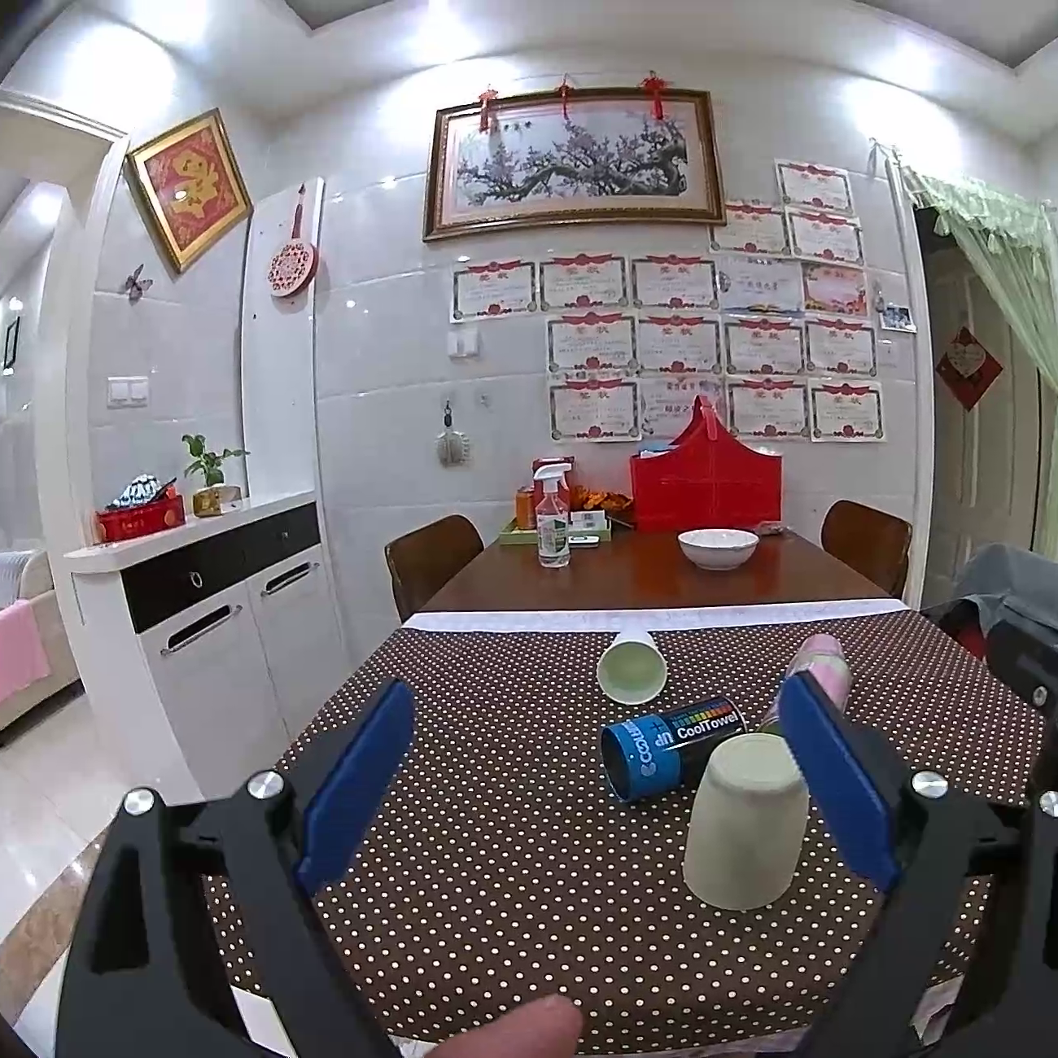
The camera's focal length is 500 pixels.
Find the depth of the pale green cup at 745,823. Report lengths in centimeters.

Roughly 24.1 centimeters from the viewpoint.

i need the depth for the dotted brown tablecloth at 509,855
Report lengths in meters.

Maybe 0.317 meters.

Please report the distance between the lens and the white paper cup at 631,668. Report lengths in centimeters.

Looks like 53.4 centimeters.

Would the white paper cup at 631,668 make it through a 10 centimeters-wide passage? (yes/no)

yes

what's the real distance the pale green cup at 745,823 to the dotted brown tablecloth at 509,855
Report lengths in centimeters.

I get 18.2 centimeters.

